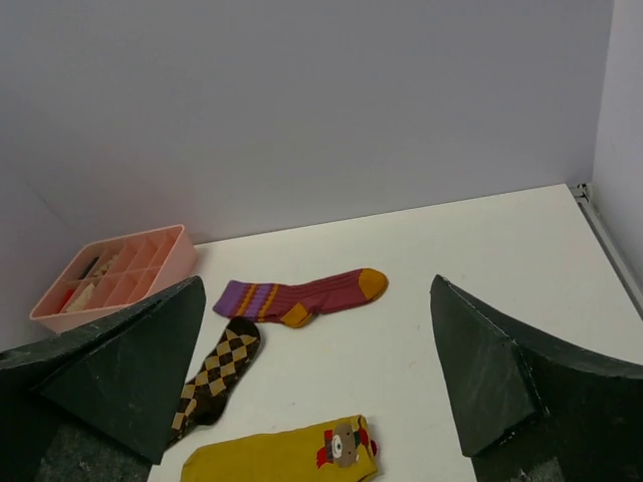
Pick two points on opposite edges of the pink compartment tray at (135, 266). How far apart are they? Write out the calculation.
Physical size ≈ 35.4 cm
Edges: (34, 307), (189, 239)
Size in pixels = √((189 - 34)² + (307 - 239)²) = 169 px
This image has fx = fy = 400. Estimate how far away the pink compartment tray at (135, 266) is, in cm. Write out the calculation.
Depth = focal length · physical size / size in pixels = 400 · 35.4 / 169 = 83.8 cm
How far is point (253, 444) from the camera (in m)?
0.548
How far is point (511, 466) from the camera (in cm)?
8.3
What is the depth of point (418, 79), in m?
0.648
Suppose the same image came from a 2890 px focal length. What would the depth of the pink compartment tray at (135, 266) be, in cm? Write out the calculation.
Depth = focal length · physical size / size in pixels = 2890 · 35.4 / 169 = 605.4 cm
